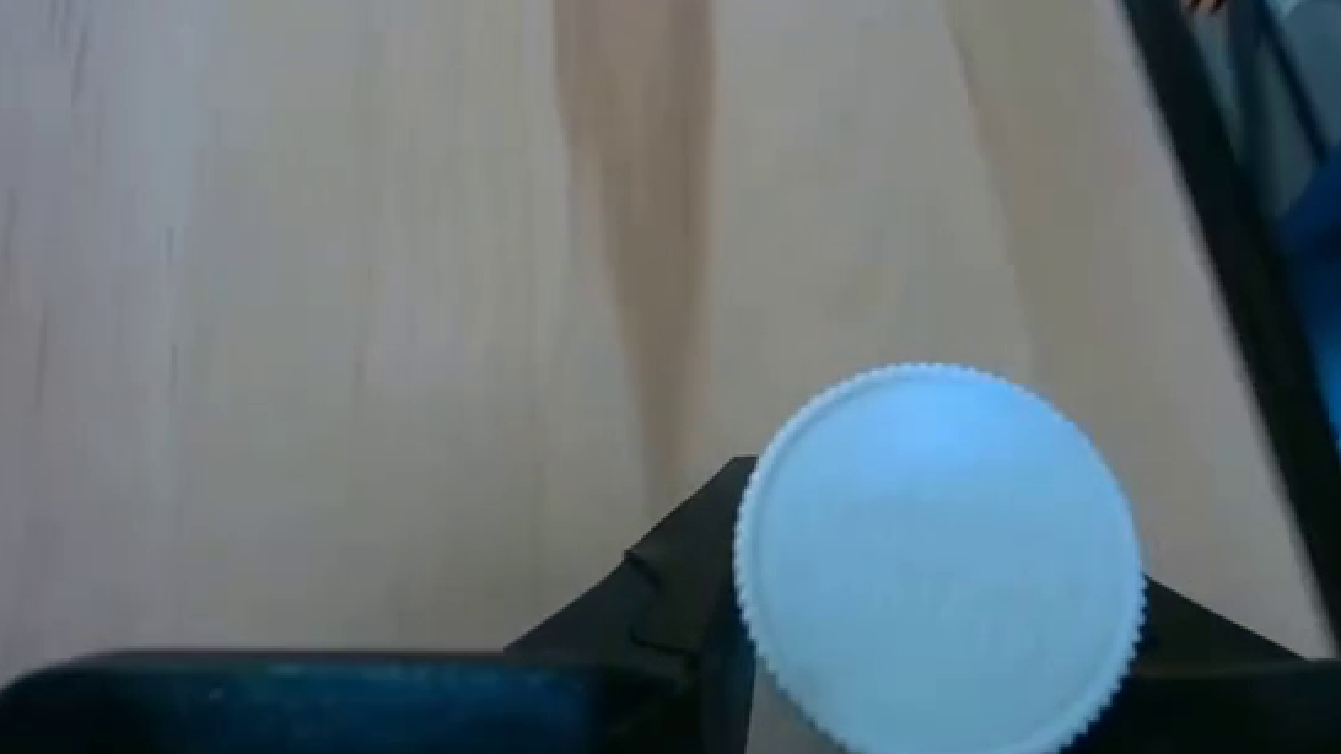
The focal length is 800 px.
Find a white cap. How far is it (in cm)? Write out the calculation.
Pixel: (939, 575)
Edges: (803, 708), (1079, 432)
Size in the image = sqrt((1079 - 803)**2 + (708 - 432)**2) = 390 px
Actual size ~ 2.8 cm
Depth = focal length * actual size / size in the image = 800 * 2.8 / 390 = 5.7 cm
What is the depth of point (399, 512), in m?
0.11
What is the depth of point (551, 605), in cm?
10.9
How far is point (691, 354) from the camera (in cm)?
12.9
